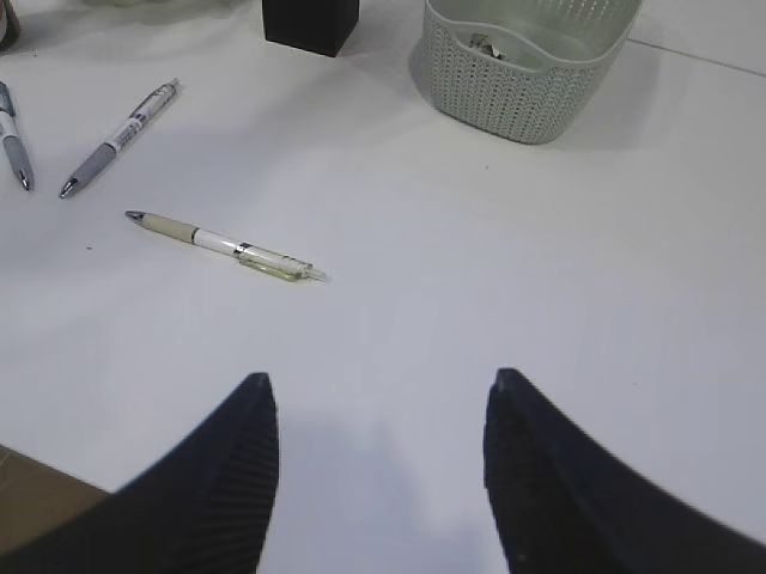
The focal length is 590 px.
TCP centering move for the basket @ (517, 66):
Right 107 millimeters / up 27 millimeters
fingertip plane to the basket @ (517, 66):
347 millimeters
